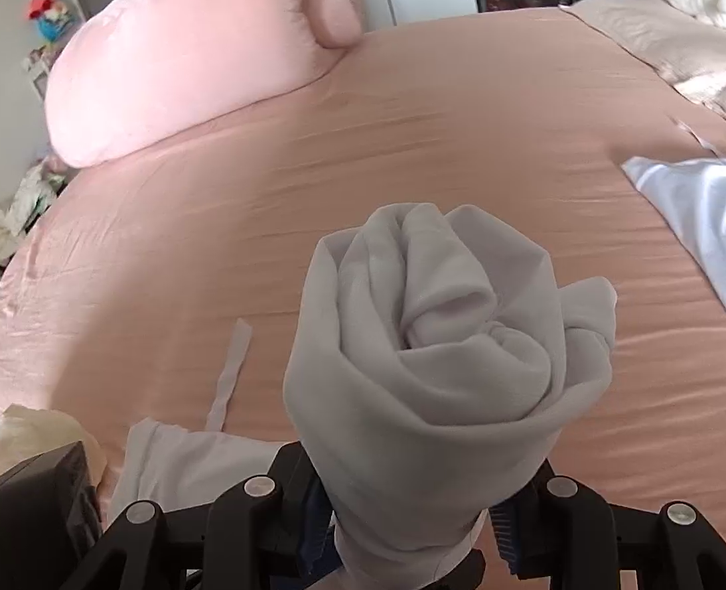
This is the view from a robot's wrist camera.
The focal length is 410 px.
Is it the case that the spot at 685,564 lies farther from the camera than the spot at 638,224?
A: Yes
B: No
B
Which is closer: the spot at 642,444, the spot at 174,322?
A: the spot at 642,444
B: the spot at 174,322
A
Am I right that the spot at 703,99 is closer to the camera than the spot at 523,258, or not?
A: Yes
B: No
B
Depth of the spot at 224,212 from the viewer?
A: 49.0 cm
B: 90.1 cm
A
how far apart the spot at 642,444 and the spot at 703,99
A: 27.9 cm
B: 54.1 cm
B
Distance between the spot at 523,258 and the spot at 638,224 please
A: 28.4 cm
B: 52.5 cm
A
